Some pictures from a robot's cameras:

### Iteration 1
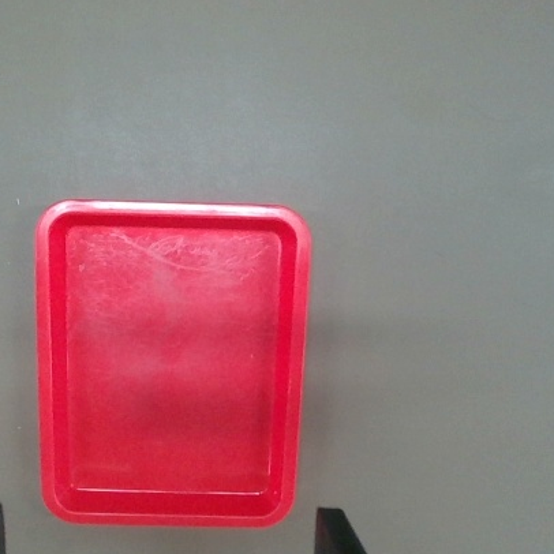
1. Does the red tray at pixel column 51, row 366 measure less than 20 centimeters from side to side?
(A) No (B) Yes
(A) No

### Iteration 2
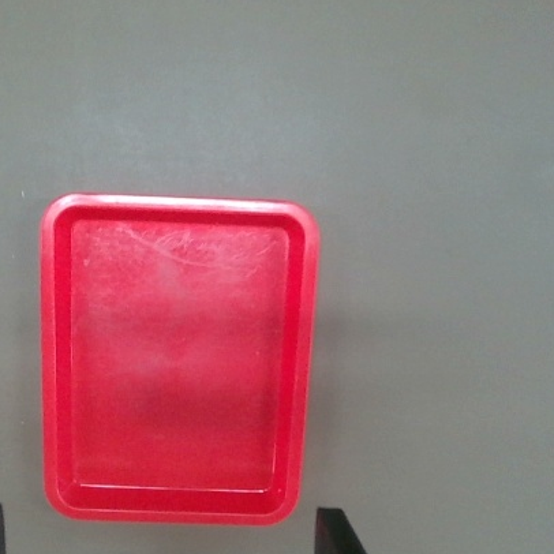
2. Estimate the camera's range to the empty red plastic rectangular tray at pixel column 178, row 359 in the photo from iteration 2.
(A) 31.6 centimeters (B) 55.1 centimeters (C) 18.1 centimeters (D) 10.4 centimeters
(B) 55.1 centimeters
